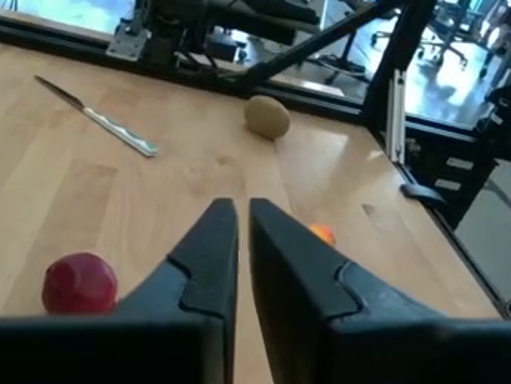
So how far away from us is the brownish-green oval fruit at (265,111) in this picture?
65.1 cm.

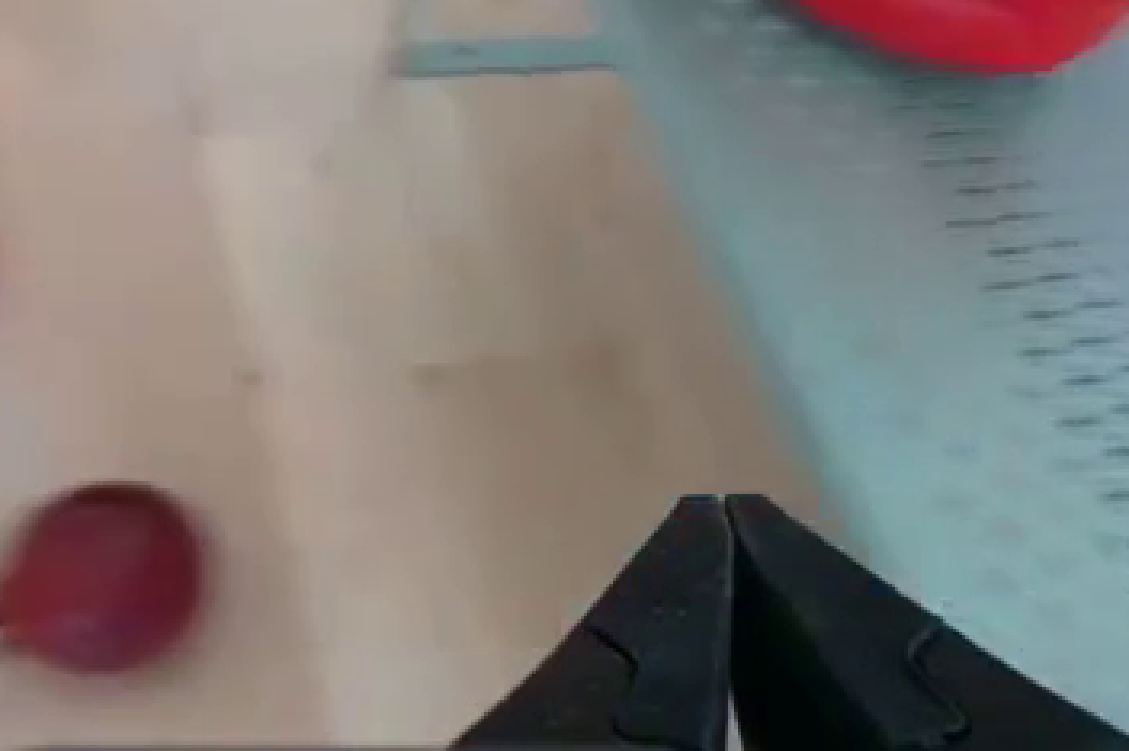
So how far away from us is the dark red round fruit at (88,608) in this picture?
23.5 cm.

